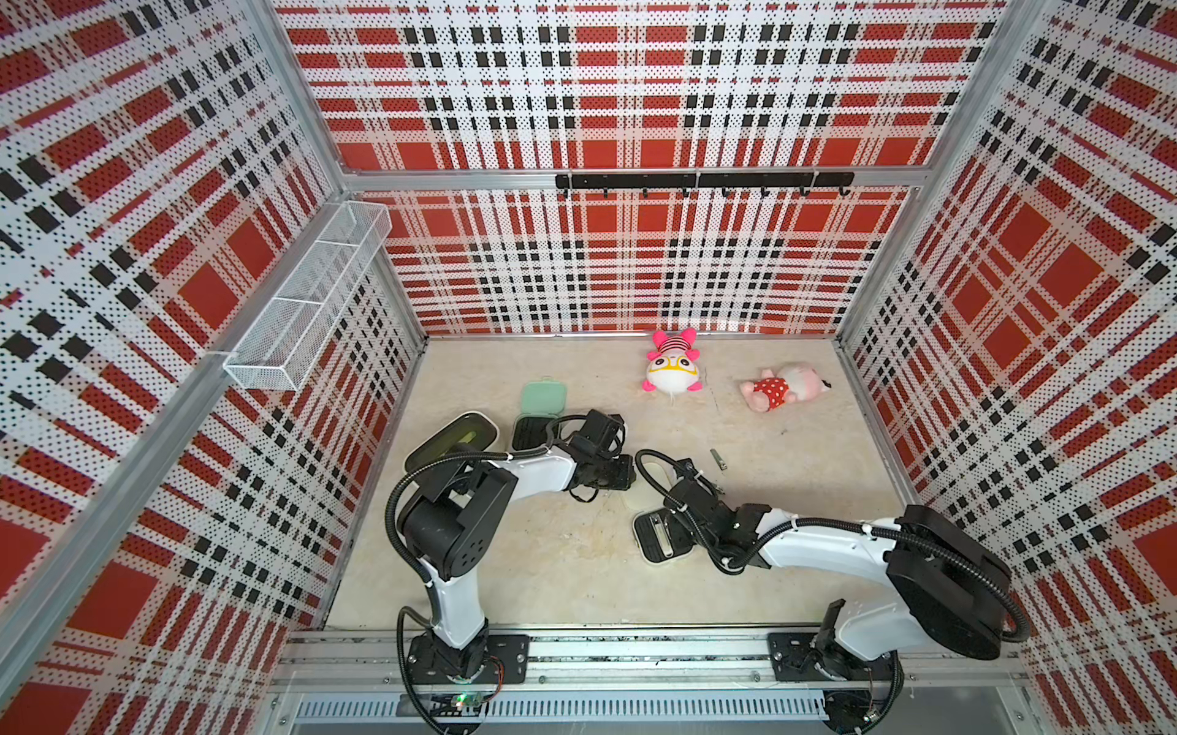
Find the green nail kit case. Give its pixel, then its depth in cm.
(545, 399), 110.3 cm
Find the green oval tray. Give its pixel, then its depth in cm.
(470, 430), 96.9 cm
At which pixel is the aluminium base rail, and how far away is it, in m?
(580, 683), 0.746 m
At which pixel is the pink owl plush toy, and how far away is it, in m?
(673, 363), 1.065 m
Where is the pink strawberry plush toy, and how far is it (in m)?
(772, 391), 1.041 m
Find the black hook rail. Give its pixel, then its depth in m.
(683, 182), 0.901 m
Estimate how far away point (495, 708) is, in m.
0.712
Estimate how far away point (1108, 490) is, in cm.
61.1
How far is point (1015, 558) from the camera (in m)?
0.756
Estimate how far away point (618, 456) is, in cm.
87.1
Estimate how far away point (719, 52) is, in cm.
76.1
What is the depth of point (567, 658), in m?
0.762
